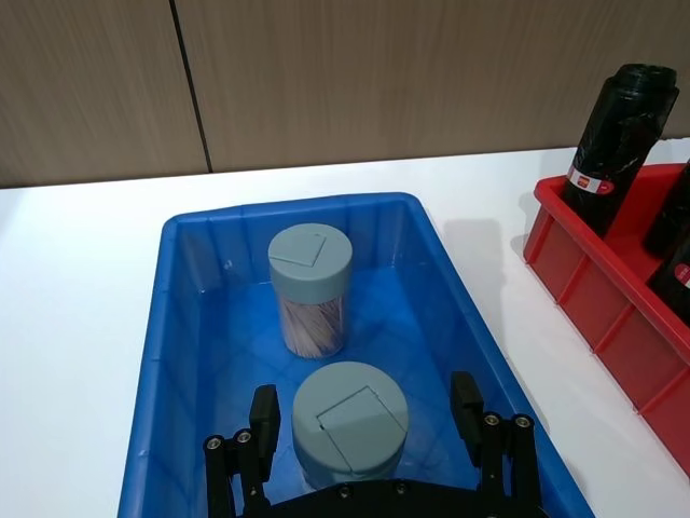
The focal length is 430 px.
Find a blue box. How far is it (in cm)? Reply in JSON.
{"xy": [214, 345], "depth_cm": 28.4}
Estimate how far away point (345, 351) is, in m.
0.288
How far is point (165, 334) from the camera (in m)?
0.213
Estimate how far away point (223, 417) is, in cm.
25.1
